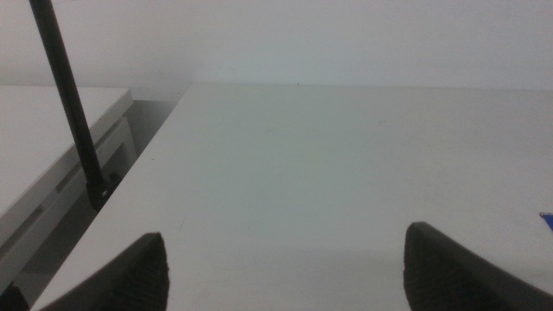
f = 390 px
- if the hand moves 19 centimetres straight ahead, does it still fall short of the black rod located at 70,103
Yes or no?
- yes
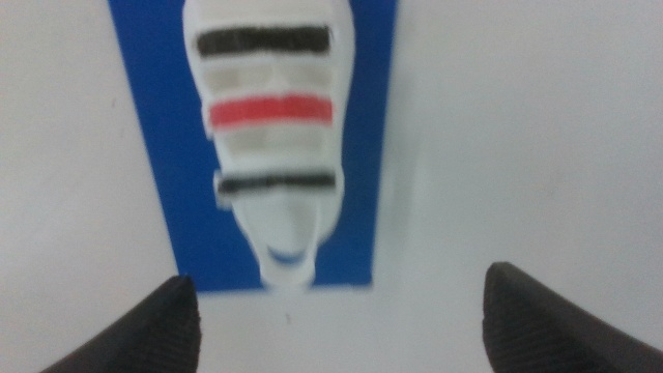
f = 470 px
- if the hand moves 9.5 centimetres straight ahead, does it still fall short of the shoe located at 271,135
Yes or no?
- no
